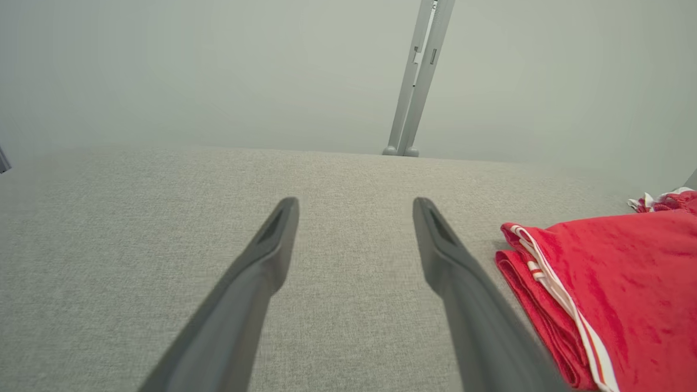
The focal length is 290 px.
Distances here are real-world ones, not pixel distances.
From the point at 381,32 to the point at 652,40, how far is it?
2.369ft

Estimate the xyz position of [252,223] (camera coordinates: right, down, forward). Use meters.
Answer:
(-0.094, 0.026, 0.283)

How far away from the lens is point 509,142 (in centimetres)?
83.9

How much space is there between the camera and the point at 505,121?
0.801 metres

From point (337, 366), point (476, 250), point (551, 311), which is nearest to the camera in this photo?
point (337, 366)

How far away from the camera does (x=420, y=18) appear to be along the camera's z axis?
0.629 metres

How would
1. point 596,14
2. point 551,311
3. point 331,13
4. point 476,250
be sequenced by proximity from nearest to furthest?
point 551,311 → point 476,250 → point 331,13 → point 596,14

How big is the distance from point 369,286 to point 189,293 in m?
0.140

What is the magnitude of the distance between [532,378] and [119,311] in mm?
247

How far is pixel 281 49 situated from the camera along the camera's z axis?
61.7 centimetres

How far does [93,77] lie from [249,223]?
611 millimetres

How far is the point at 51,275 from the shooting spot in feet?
0.691

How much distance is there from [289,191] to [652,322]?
0.353 meters

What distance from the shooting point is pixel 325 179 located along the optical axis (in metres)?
0.370

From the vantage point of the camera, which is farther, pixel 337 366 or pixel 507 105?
pixel 507 105

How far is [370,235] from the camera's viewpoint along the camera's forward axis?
290mm

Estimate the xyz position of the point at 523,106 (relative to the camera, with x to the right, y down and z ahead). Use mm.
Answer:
(481, -248, 777)

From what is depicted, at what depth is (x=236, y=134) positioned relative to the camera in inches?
27.94

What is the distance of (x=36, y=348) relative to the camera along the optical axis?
0.170 m

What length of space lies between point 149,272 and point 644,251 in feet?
1.450

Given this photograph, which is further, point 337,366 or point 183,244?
point 183,244

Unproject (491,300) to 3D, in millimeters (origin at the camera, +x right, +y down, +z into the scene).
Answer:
(34, 25, 67)

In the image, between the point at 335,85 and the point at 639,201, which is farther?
the point at 335,85
